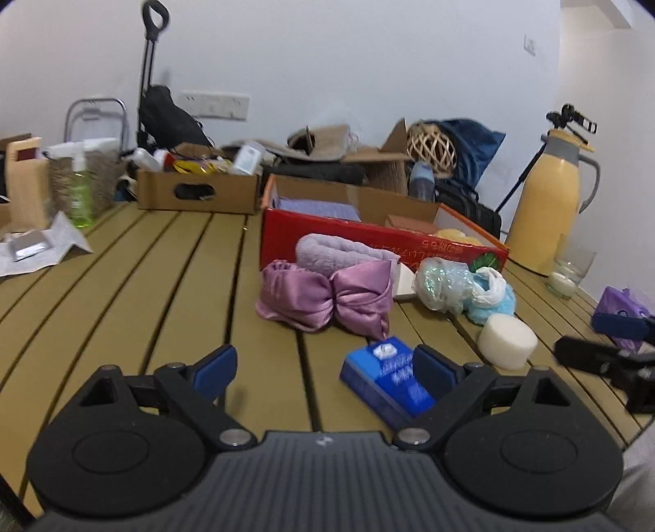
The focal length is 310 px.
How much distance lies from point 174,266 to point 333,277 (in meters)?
0.186

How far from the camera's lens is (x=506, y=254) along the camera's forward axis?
36.6 centimetres

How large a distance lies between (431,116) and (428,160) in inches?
9.94

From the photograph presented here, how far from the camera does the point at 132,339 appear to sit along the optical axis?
0.202 m

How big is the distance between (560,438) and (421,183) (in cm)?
77.7

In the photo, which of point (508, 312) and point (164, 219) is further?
point (164, 219)

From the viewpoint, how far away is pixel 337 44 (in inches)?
33.86

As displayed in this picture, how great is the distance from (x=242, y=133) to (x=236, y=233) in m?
0.711

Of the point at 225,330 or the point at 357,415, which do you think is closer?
the point at 357,415

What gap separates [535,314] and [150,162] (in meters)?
0.629

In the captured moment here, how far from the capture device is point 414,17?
827mm

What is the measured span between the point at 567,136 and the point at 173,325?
729 millimetres

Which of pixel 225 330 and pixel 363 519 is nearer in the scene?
pixel 363 519

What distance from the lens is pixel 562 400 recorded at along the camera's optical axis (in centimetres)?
6.4

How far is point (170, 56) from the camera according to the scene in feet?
2.525

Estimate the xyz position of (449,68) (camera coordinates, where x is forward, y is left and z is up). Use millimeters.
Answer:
(945, -491, 815)

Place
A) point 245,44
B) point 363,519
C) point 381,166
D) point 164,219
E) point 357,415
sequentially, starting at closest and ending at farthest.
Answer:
1. point 363,519
2. point 357,415
3. point 164,219
4. point 381,166
5. point 245,44

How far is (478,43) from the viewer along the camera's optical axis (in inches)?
35.16

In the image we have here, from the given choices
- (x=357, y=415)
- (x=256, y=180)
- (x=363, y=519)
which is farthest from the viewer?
(x=256, y=180)

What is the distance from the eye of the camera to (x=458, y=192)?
27.09 inches

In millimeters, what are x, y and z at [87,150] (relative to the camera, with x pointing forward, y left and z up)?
(328, 359, 184)

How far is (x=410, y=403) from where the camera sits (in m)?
0.168

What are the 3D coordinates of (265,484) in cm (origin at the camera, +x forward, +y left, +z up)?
(4.4, 1.1, -3.7)
